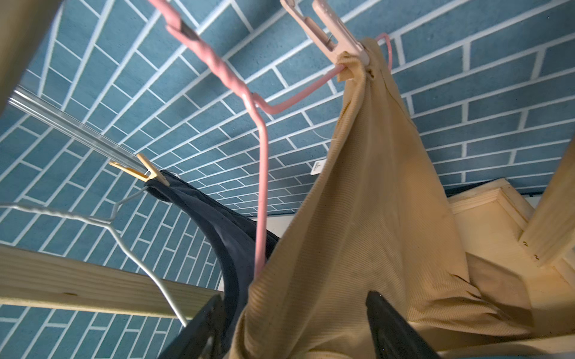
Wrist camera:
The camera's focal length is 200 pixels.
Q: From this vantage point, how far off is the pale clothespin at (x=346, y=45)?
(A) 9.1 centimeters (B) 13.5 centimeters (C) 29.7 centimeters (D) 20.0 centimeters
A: (B) 13.5 centimeters
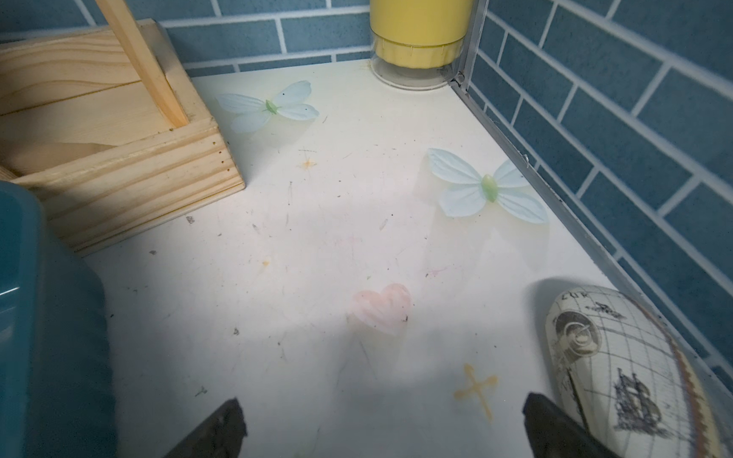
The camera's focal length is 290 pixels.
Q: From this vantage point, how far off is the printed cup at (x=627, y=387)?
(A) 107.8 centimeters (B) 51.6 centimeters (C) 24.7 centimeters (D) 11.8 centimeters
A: (D) 11.8 centimeters
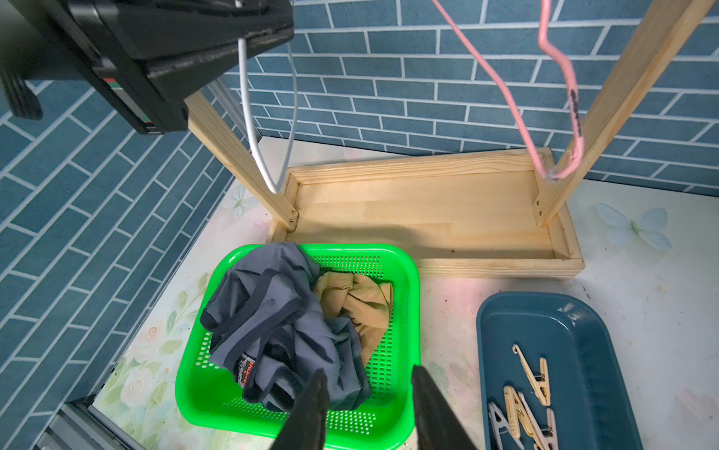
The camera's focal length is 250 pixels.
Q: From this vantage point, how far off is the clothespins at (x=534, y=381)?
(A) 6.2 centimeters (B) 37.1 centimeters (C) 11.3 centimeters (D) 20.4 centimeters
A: (B) 37.1 centimeters
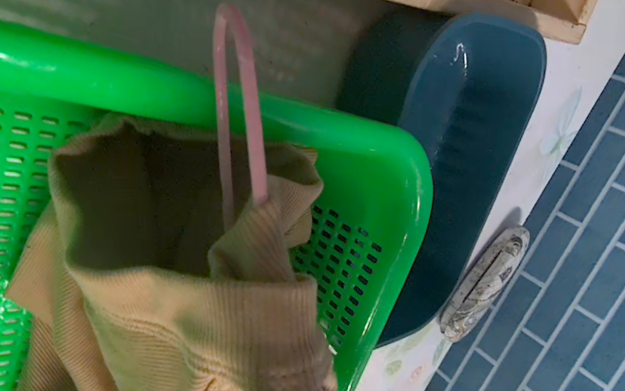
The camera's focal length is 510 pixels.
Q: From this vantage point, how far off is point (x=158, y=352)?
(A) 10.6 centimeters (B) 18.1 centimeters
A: (B) 18.1 centimeters
